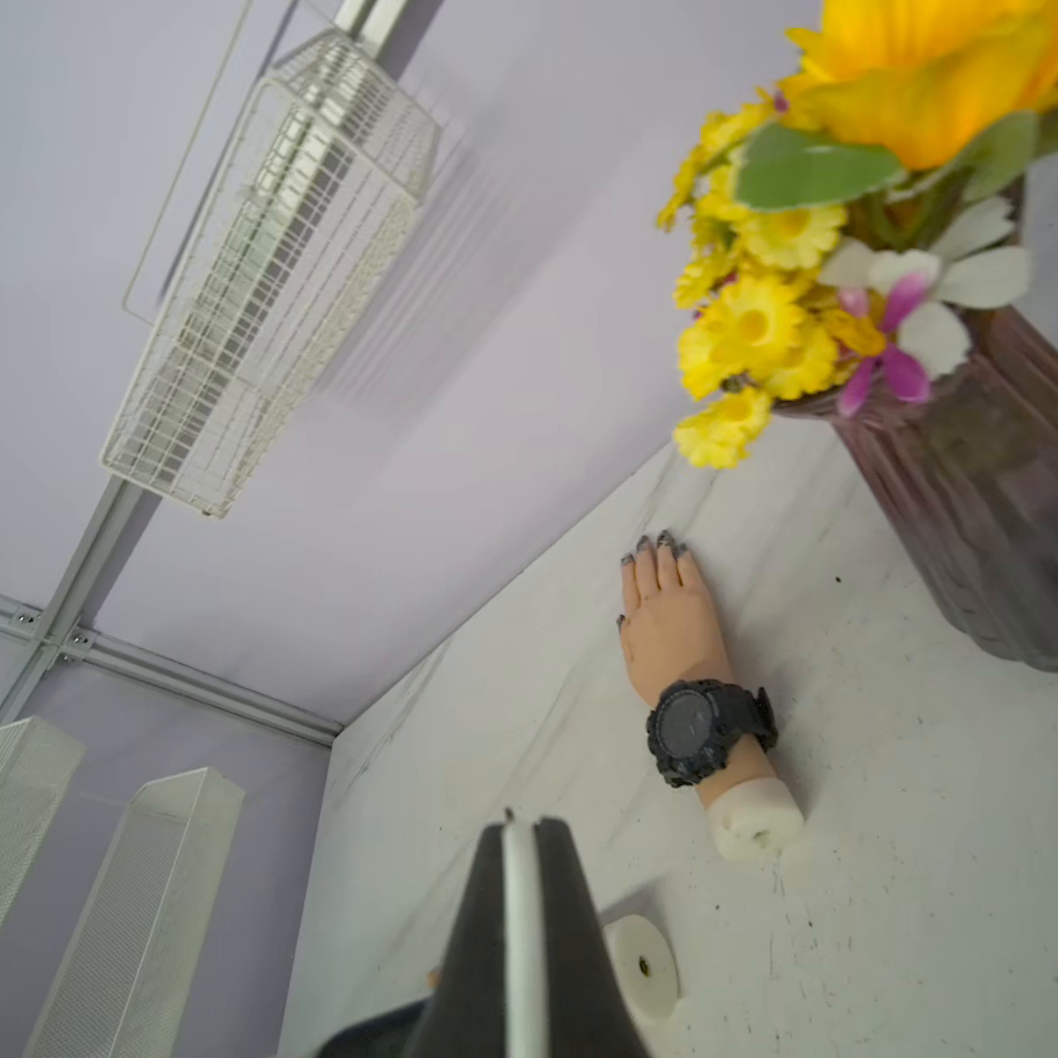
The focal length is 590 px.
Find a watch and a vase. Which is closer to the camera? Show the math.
Watch: at (704, 728), depth ≈ 34.0 cm
Vase: at (1039, 532), depth ≈ 21.8 cm
Depths: 21.8 < 34.0
Closer: vase
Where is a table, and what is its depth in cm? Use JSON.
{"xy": [967, 871], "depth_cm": 27.0}
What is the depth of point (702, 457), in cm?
18.5
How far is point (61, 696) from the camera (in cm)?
74.0
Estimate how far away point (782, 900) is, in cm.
32.5
